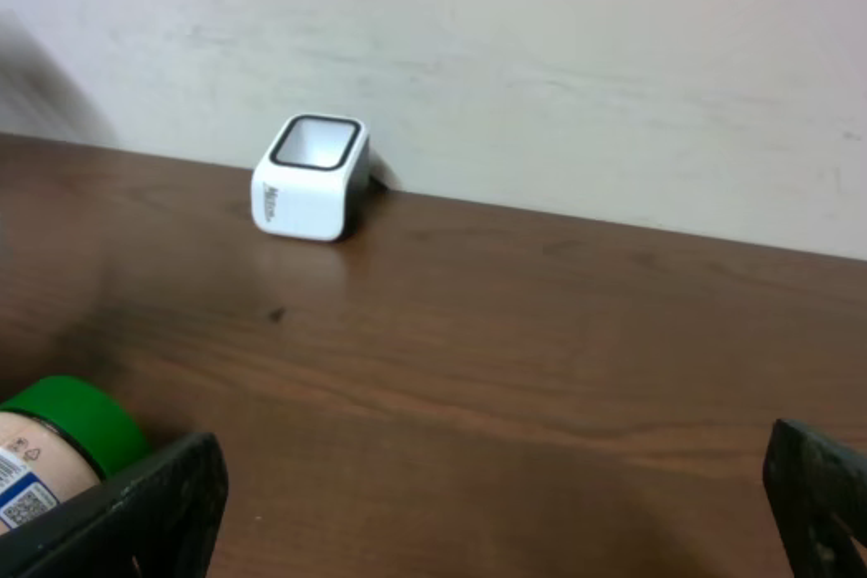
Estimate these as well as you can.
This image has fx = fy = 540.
Taken left-right from the claw, the jar at 57,438 is located 0.17 m left.
